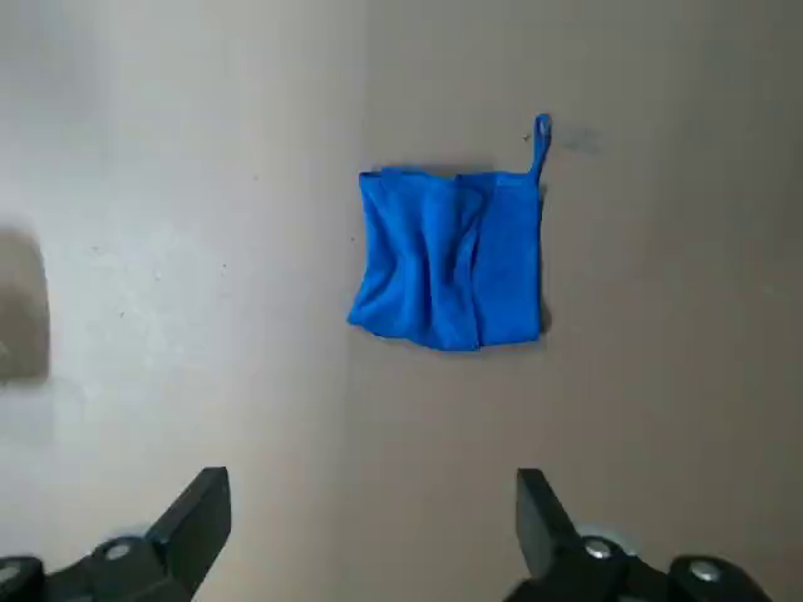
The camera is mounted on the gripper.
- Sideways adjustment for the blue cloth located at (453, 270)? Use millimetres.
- It's 49 millimetres right.
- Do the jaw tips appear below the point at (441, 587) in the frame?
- No.
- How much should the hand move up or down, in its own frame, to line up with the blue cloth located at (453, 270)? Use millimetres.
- Move the gripper 53 millimetres up.
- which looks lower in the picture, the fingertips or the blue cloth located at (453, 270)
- In the picture, the fingertips appear lower than the blue cloth located at (453, 270).
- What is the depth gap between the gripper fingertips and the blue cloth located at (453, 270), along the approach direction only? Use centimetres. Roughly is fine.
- The blue cloth located at (453, 270): 26 centimetres.
